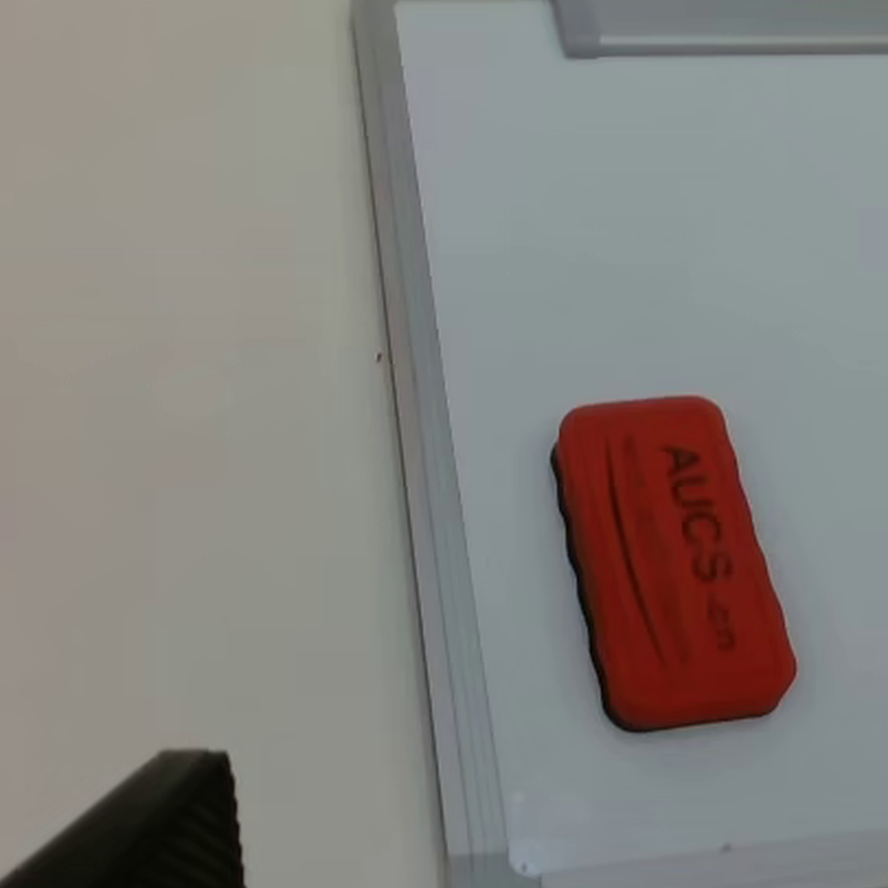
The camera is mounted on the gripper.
Operator: Jaw opening for the eraser at column 691, row 647?
(A) 6 cm
(B) 3 cm
Robot: A
Operator: Length of the eraser at column 691, row 647?
(A) 11 cm
(B) 15 cm
Robot: A
Operator: At what distance from the camera does the eraser at column 691, row 647 appear?
(A) 65 cm
(B) 23 cm
(C) 39 cm
(D) 14 cm
Robot: C
